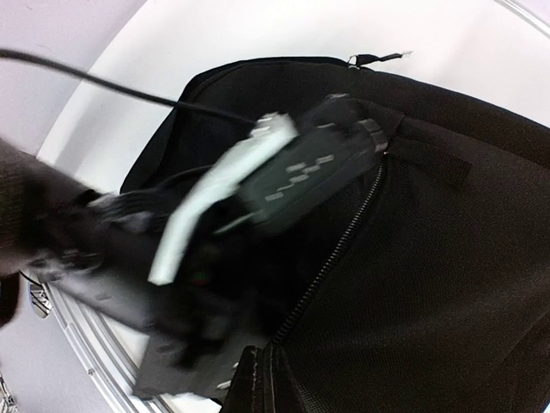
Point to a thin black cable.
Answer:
(103, 82)

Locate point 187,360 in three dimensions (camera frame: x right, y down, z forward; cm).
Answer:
(-3.3, 6.3, 10.8)

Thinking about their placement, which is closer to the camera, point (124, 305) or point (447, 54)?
point (124, 305)

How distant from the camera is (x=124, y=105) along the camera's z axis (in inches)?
16.12

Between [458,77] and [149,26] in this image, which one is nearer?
[458,77]

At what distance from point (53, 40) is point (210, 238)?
0.56 meters

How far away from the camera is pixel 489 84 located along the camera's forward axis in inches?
9.81

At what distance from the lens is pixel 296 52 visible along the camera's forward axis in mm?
326

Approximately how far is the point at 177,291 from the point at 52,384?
1.768 feet

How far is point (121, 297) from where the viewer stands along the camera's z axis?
111 millimetres

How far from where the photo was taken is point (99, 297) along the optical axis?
4.43 inches

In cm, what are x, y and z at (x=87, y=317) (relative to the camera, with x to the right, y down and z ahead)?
(-27.1, 16.5, 36.5)

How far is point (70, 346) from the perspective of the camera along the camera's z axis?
37.0 centimetres

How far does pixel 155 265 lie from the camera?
0.369 feet

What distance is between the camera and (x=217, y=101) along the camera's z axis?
25.9cm

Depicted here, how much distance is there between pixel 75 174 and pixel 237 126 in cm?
35.3
